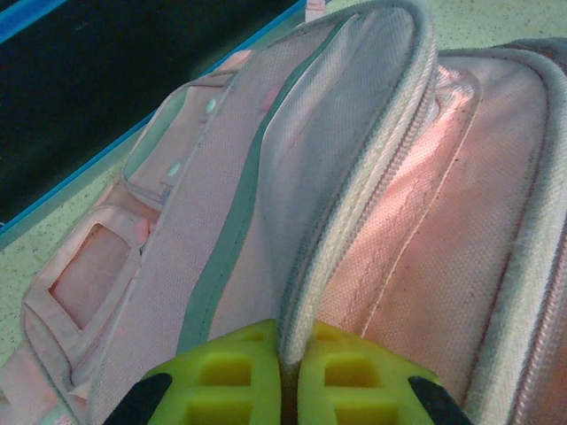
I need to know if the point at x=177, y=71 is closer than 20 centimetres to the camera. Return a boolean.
false
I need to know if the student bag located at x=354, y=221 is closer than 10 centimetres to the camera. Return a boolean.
true
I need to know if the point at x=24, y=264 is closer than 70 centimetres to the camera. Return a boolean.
true
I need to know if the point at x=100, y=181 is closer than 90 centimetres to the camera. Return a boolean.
true
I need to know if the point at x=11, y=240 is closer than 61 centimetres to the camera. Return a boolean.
true
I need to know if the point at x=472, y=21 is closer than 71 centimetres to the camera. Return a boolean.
true
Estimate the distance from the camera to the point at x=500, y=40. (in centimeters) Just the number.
40.8
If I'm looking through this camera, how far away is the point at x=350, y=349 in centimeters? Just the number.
7.2
